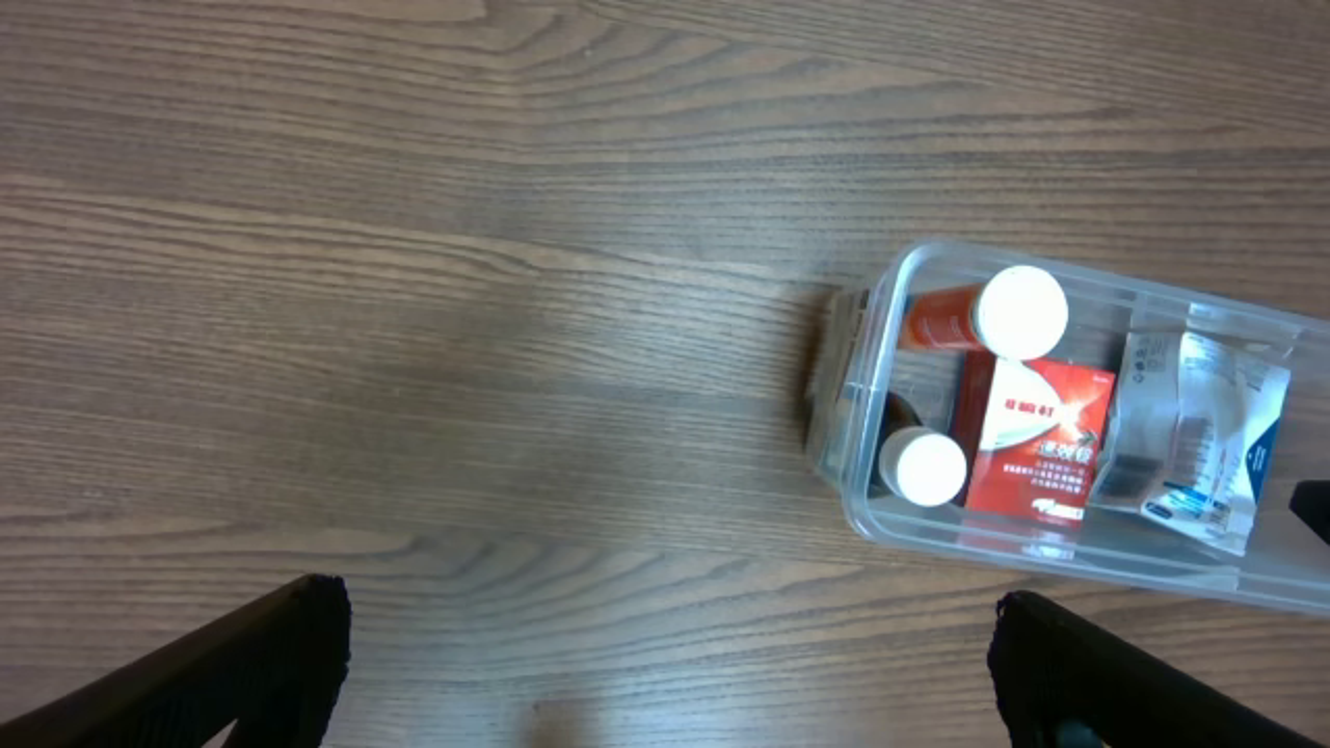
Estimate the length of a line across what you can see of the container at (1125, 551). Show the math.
True size ~ 14.0 cm
Edges: (1057, 572), (1107, 273)
Apparent size = sqrt((1107 - 1057)**2 + (572 - 273)**2) = 303 px
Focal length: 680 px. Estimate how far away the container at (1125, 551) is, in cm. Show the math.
Depth = focal length * true size / apparent size = 680 * 14.0 / 303 = 31.4 cm
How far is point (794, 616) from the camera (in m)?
0.388
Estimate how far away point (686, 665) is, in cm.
38.2
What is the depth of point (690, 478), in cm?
37.6
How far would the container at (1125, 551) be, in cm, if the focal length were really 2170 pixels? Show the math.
Depth = focal length * true size / apparent size = 2170 * 14.0 / 303 = 100.3 cm
